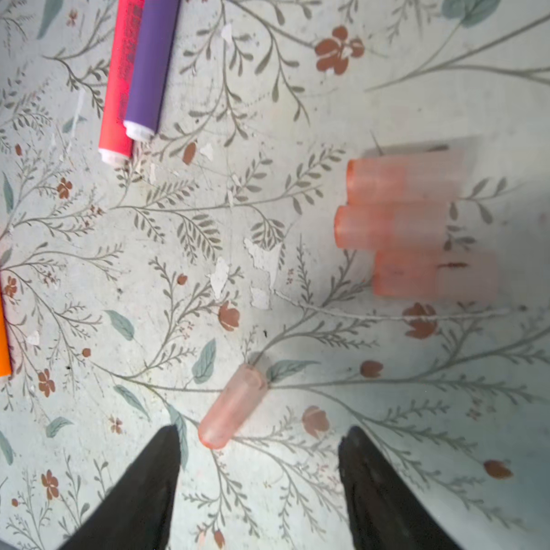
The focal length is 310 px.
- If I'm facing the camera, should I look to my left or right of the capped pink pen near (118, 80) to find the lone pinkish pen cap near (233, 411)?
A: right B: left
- B
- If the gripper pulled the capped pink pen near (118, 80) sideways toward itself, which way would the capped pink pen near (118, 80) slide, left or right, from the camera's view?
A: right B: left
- A
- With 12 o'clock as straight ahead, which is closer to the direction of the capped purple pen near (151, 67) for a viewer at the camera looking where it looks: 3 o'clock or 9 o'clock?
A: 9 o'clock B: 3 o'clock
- A
